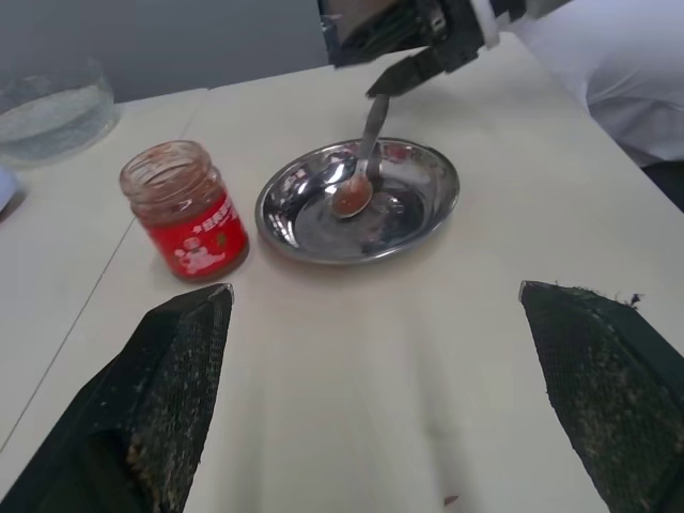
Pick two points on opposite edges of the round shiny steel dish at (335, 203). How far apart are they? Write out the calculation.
Actual size ~ 13.8 cm
Endpoints: (256, 209), (457, 194)
Size in the image = sqrt((457 - 256)**2 + (209 - 194)**2) = 202 px
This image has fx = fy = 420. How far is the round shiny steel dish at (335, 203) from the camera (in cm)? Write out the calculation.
Depth = focal length * actual size / size in the image = 420 * 13.8 / 202 = 28.7 cm
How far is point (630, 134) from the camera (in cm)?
62.3
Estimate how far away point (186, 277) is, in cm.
28.3
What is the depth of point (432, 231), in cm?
25.1
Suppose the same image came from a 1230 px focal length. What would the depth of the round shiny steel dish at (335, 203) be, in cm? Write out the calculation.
Depth = focal length * actual size / size in the image = 1230 * 13.8 / 202 = 84.0 cm
